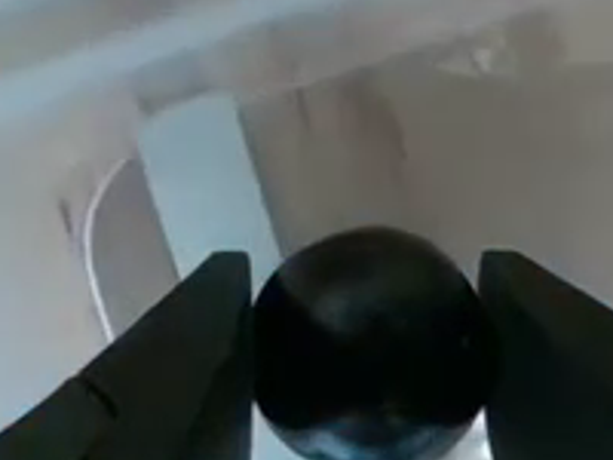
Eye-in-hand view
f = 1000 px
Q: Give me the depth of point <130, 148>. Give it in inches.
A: That's 4.3 in.
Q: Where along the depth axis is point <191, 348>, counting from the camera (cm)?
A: Estimated at 8.1 cm.
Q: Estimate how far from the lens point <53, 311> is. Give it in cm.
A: Roughly 11.5 cm.
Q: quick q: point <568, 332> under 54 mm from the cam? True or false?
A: False.
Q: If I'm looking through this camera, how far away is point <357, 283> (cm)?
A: Maybe 9.6 cm.
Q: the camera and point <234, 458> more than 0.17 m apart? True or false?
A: False.
